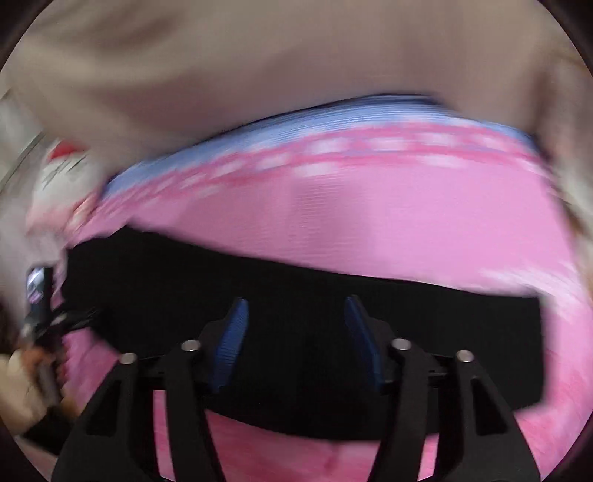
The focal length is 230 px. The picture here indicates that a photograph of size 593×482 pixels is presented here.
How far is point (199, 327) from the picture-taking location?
24.3cm

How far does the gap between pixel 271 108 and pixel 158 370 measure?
1.532 ft

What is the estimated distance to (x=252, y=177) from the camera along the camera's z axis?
0.36 m

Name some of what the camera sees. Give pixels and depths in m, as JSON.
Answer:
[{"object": "pants", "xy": [444, 333], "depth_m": 0.155}]

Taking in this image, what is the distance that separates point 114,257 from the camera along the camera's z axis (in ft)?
1.16

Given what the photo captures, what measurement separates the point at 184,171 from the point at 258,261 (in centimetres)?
35.1

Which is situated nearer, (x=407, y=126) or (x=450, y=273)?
(x=450, y=273)

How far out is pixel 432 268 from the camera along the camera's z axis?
0.19 metres

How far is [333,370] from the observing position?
0.558 ft

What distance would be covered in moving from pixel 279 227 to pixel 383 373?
228mm

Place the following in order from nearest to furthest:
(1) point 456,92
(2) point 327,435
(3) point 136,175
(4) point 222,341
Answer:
1. (4) point 222,341
2. (2) point 327,435
3. (1) point 456,92
4. (3) point 136,175

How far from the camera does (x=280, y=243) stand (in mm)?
264

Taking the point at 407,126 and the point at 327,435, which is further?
the point at 407,126

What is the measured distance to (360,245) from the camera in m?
0.23

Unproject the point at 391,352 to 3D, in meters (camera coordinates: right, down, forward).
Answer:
(0.037, 0.042, 0.076)

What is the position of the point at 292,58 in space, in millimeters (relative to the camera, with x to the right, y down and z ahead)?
(-4, -305, 285)

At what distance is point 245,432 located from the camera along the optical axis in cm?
15.4

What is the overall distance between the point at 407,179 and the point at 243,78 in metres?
0.33
